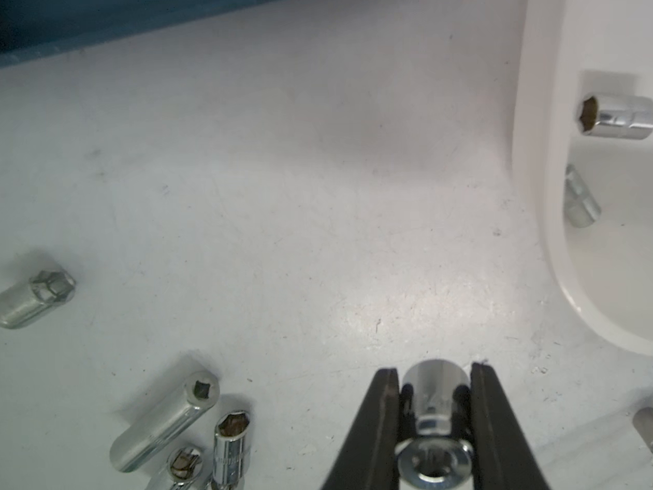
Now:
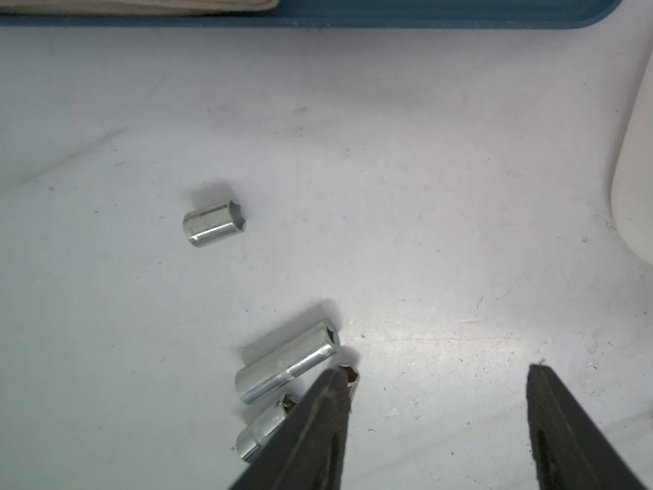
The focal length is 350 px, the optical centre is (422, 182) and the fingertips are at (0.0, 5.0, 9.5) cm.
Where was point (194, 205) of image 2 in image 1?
[14, 281]
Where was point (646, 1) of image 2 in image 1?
out of view
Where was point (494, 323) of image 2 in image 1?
[403, 344]
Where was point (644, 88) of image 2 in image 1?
[529, 22]
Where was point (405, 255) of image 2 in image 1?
[272, 289]
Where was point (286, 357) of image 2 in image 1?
[153, 422]
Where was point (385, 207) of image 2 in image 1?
[231, 241]
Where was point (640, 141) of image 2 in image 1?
[522, 99]
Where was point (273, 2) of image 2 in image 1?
out of view
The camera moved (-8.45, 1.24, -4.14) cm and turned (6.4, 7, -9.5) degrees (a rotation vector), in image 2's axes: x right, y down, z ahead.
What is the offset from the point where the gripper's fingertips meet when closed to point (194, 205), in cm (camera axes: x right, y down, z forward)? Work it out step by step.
In image 1: (14, 281)
Lens distortion: small
Corrected for the turn = (14, 281) rotated by (-6.4, -7, 9.5) degrees = (-138, 258)
Shift in x = -138 − 194 = -332 px
Pixels from centre = -138 − 422 = -560 px
Depth = (focal length × move right − pixels from centre × move ahead) ÷ shift = (350 × (-8.45) − (-560) × (-4.14)) ÷ (-332) = (-2957.5 − 2318.4) ÷ (-332) = -5275.9 ÷ (-332) = 15.9 cm
Right of the camera = (x − centre x) × depth ÷ focal length = (194 − 422) × 15.9 ÷ 350 = -10.4 cm
Down from the camera = (y − centre y) × depth ÷ focal length = (205 − 182) × 15.9 ÷ 350 = 1.0 cm
Offset = (right, down, depth) − fingertips = (-10.4, 1.0, 15.9) − (0.0, 5.0, 9.5) = (-10.4, -4.0, 6.4) cm
Between the fingers? no
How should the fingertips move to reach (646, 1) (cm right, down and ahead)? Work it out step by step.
In image 1: out of view, so can't triangulate
Depth ≈ 18.5 cm
Right of the camera ≈ 11.8 cm
Down from the camera ≈ -9.0 cm
Offset = (right, down, depth) − fingertips = (11.8, -9.0, 18.5) − (0.0, 5.0, 9.5) = (11.8, -14.0, 9.0) cm
Between the fingers? no
